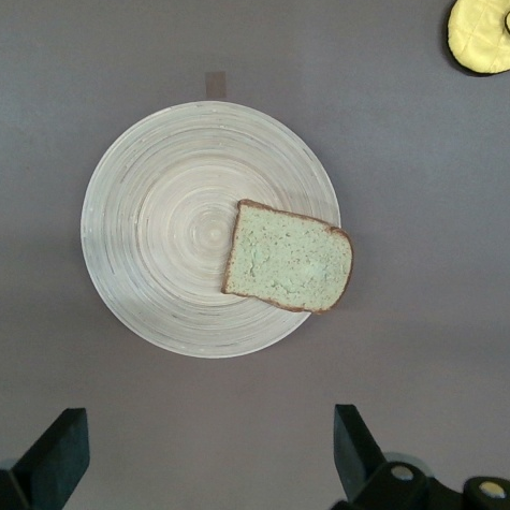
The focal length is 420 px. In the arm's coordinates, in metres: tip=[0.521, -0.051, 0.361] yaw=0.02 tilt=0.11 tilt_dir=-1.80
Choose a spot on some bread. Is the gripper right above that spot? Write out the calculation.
Bread: at (290, 260)
Where the gripper would land: (238, 252)
Error right in the picture ~ 0.060 m
Error up in the picture ~ -0.006 m
Picture right, in the arm's axes = (cos(yaw), sin(yaw)) = (cos(0.02), sin(0.02)) = (1.000, 0.020)
Picture up, in the arm's axes = (-sin(yaw), cos(yaw)) = (-0.020, 1.000)
Move = error right * picture right + error up * picture up = 0.060 * (1.000, 0.020) + (-0.006) * (-0.020, 1.000) = (0.060, -0.005) m
Goal = tip + move = (0.521, -0.051) + (0.060, -0.005) = (0.581, -0.056) m
Distance to move = sqrt(0.060**2 + (-0.005)**2) = 0.060 m
Lined up (within 0.02 m)? 0.060 >= 0.02, so no
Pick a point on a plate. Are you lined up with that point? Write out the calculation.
Plate: at (168, 185)
Where the gripper would land: (238, 252)
Error right in the picture ~ -0.084 m
Error up in the picture ~ 0.081 m
Picture right, in the arm's axes = (cos(yaw), sin(yaw)) = (cos(0.02), sin(0.02)) = (1.000, 0.020)
Picture up, in the arm's axes = (-sin(yaw), cos(yaw)) = (-0.020, 1.000)
Move = error right * picture right + error up * picture up = -0.084 * (1.000, 0.020) + 0.081 * (-0.020, 1.000) = (-0.086, 0.079) m
Goal = tip + move = (0.521, -0.051) + (-0.086, 0.079) = (0.435, 0.028) m
Distance to move = sqrt((-0.086)**2 + 0.079**2) = 0.117 m
Lined up (within 0.02 m)? 0.117 >= 0.02, so no
